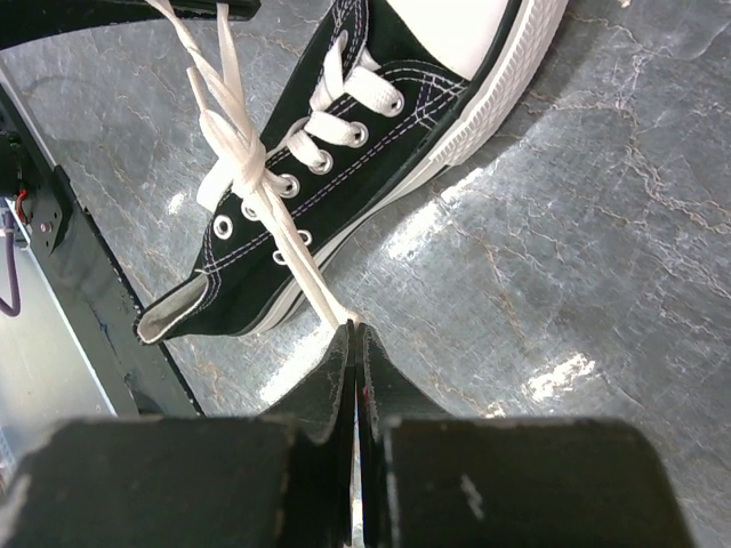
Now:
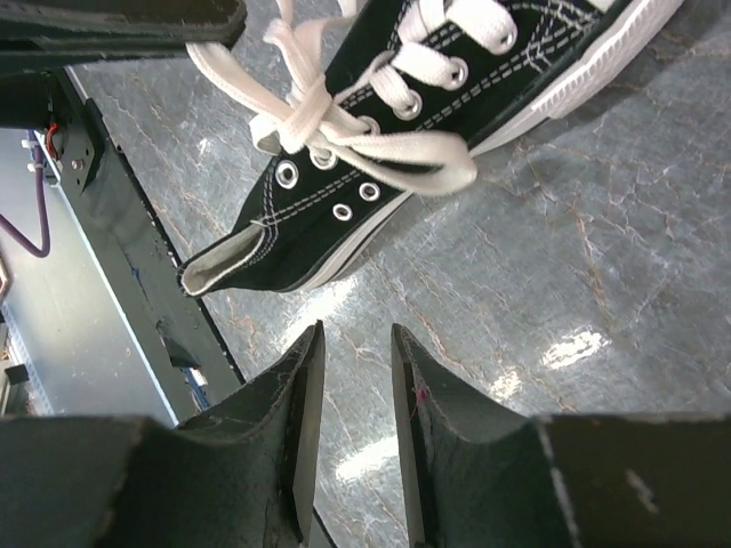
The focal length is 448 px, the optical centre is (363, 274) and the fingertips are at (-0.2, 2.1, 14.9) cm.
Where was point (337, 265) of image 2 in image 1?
[286, 306]
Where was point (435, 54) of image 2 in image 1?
[337, 120]
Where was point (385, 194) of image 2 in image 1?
[317, 239]
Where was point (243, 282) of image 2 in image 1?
[197, 328]
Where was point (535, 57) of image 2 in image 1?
[422, 118]
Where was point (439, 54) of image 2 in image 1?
[340, 120]
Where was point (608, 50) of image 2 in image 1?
[480, 110]
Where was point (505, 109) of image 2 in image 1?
[406, 160]
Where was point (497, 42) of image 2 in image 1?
[388, 108]
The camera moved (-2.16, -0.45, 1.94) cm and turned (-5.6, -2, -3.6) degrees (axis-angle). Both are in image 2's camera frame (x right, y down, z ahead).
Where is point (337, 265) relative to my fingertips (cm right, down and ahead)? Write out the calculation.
In image 1: (286, 306)
Lens distortion: small
Corrected for the turn = (286, 306) rotated by (5.6, 2, 3.6) degrees = (302, 258)
Parallax in x = 302 - 337 = -35 px
Pixels from centre = 302 - 363 = -61 px
Depth = (focal length * move right - pixels from centre * move ahead) / parallax = (448 * (-2.16) - (-61) * 1.94) / (-35) = (-967.68 - (-118.34)) / (-35) = -849.34 / (-35) = 24.3 cm
Right of the camera = (x - centre x) * depth / focal length = (337 - 363) * 24.3 / 448 = -1.4 cm
Down from the camera = (y - centre y) * depth / focal length = (265 - 274) * 24.3 / 448 = -0.5 cm
From the fingertips = (right, down, depth) - fingertips = (-1.4, -0.5, 24.3) - (-0.2, 2.1, 14.9) = (-1.2, -2.6, 9.4) cm
If I closed now, would that point be between the fingertips? no
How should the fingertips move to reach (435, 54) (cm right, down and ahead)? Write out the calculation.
In image 1: (337, 120)
Lens distortion: small
Corrected for the turn = (337, 120) rotated by (5.6, 2, 3.6) degrees = (363, 68)
Parallax in x = 363 - 435 = -72 px
Pixels from centre = 363 - 363 = 0 px
Depth = (focal length * move right - pixels from centre * move ahead) / parallax = (448 * (-2.16) - 0 * 1.94) / (-72) = (-967.68 - 0) / (-72) = -967.68 / (-72) = 13.4 cm
Right of the camera = (x - centre x) * depth / focal length = (435 - 363) * 13.4 / 448 = 2.2 cm
Down from the camera = (y - centre y) * depth / focal length = (54 - 274) * 13.4 / 448 = -6.6 cm
From the fingertips = (right, down, depth) - fingertips = (2.2, -6.6, 13.4) - (-0.2, 2.1, 14.9) = (2.4, -8.7, -1.5) cm
If I closed now, would that point be between the fingertips? no
